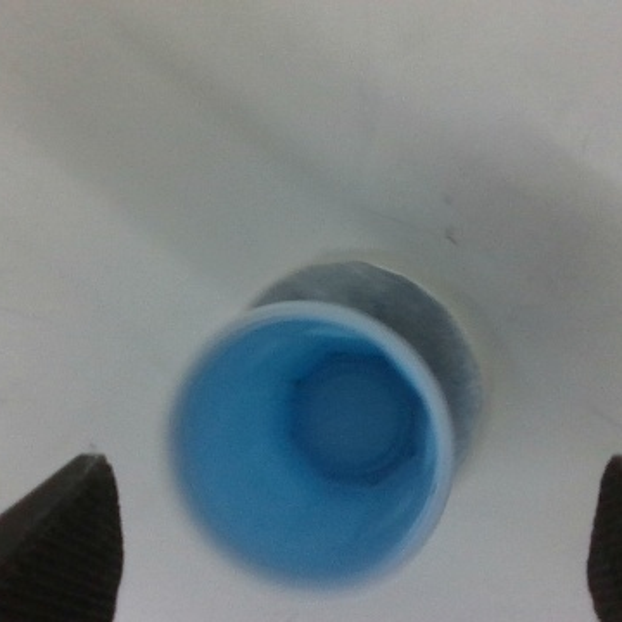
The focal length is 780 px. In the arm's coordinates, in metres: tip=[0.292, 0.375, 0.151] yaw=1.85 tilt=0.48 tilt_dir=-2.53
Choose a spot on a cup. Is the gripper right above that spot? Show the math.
Cup: at (317, 437)
Where the gripper would land: (400, 458)
Error right in the picture ≈ -0.027 m
Error up in the picture ≈ 0.006 m
Picture right, in the arm's axes = (cos(yaw), sin(yaw)) = (cos(1.85), sin(1.85)) = (-0.276, 0.961)
Picture up, in the arm's axes = (-sin(yaw), cos(yaw)) = (-0.961, -0.276)
Move = error right * picture right + error up * picture up = -0.027 * (-0.276, 0.961) + 0.006 * (-0.961, -0.276) = (0.002, -0.028) m
New position = tip + move = (0.292, 0.375) + (0.002, -0.028) = (0.294, 0.347) m
Distance to move = sqrt(0.002^2 + (-0.028)^2) = 0.028 m
Lined up (within 0.02 m)? 0.028 >= 0.02, so no
